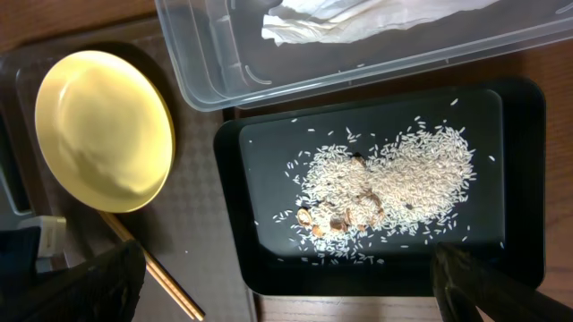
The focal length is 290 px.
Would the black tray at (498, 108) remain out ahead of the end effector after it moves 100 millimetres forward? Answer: Yes
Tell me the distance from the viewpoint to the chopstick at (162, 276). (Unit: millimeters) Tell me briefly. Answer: I'd say 377 millimetres.
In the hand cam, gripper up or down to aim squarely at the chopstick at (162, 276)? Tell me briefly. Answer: Down, in the camera frame.
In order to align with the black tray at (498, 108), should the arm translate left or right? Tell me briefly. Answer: Right, that's it.
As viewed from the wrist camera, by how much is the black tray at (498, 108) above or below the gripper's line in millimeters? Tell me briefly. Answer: Approximately 7 millimetres up.
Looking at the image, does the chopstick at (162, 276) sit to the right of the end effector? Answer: No
